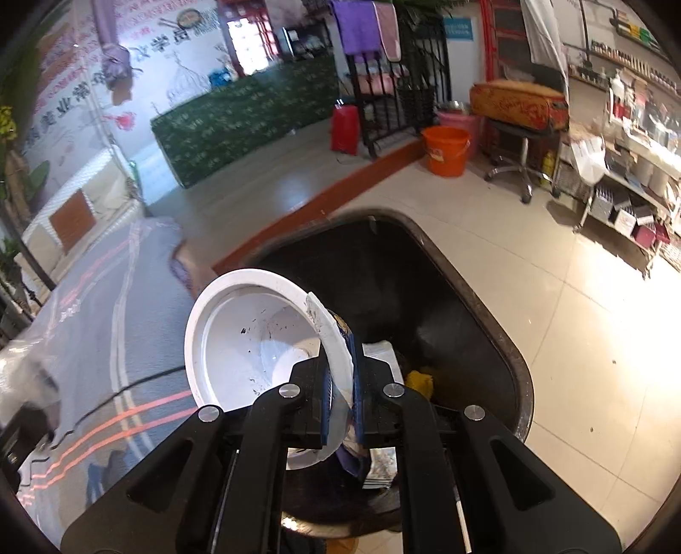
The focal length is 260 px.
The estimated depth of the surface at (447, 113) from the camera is 140.4 cm.
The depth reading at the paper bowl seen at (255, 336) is 13.8 cm.
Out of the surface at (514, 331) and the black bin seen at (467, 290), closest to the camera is the black bin seen at (467, 290).
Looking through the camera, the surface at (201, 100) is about 158.0 cm away.
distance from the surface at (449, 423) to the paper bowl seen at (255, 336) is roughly 10.9 cm
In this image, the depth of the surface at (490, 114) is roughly 100.5 cm.
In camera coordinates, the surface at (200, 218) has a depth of 142.9 cm.
